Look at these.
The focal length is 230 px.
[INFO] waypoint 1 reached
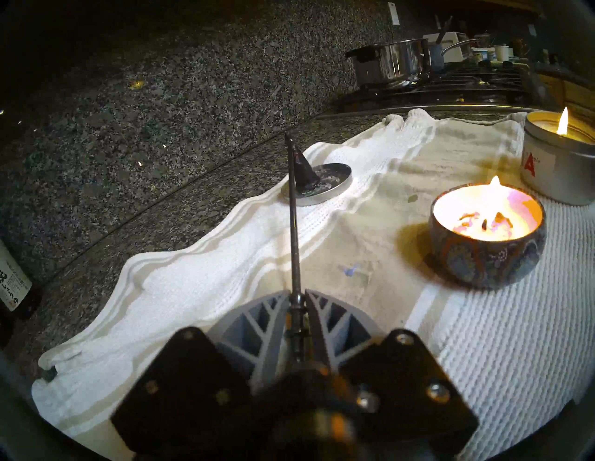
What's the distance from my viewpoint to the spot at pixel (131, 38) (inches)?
12.2
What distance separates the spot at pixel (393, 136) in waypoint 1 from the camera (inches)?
12.4
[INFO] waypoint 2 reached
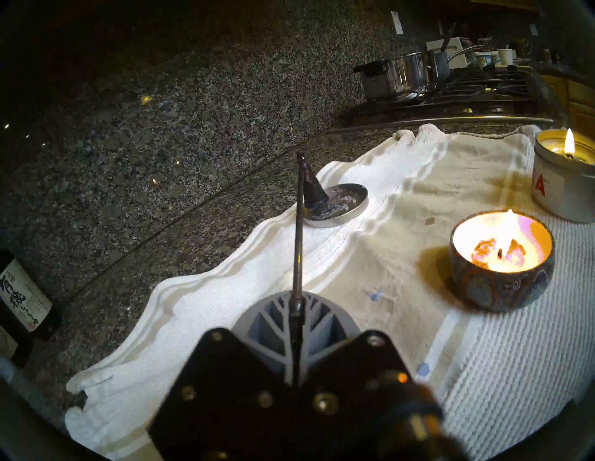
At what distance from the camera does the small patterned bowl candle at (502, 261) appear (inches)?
3.9
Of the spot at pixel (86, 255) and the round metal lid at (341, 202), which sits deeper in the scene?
spot at pixel (86, 255)
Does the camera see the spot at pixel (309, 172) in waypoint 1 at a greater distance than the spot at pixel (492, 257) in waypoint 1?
Yes
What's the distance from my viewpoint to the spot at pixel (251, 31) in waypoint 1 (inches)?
18.2
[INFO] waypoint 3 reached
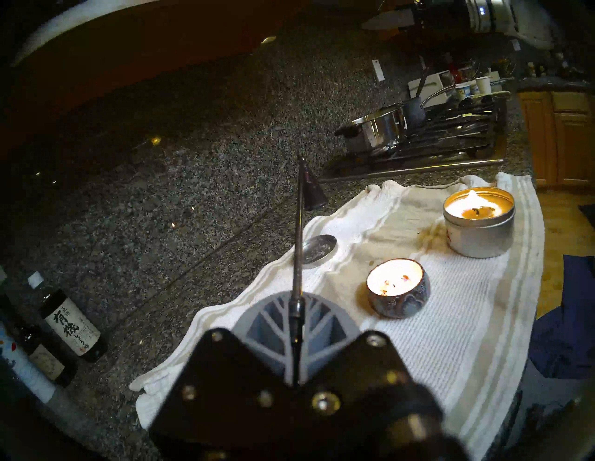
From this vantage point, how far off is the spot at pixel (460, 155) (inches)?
18.5
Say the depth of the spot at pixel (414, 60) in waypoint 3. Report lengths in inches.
54.5
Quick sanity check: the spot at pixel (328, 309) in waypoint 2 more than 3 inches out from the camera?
Yes
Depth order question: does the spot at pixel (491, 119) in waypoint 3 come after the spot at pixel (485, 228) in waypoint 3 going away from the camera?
Yes
